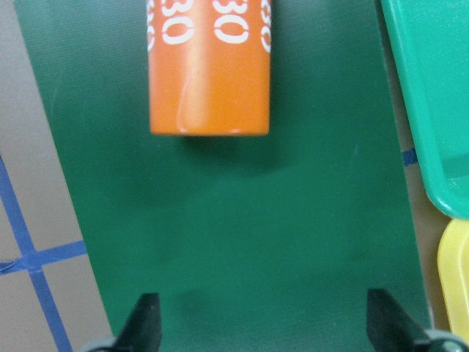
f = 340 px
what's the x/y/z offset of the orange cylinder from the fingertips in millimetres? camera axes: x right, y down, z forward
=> (-20, -100, -49)
